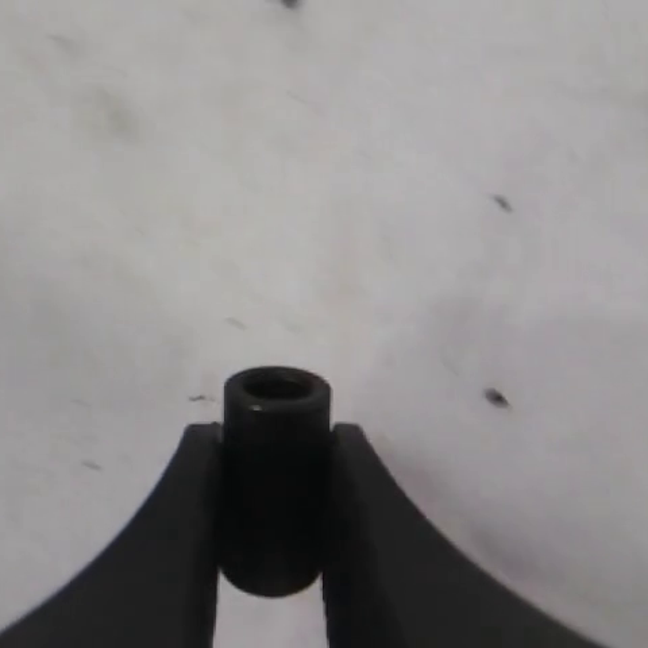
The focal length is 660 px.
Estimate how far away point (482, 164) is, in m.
0.19
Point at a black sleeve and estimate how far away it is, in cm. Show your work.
Position in the image: (277, 488)
Edge pixels: (267, 597), (281, 367)
Size in pixels = √((281 − 267)² + (597 − 367)²) = 230 px
Actual size ≈ 3.8 cm
Distance = focal length × actual size ÷ size in pixels = 660 × 3.8 ÷ 230 = 10.9 cm
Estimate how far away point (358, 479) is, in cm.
9.4
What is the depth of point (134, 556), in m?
0.08
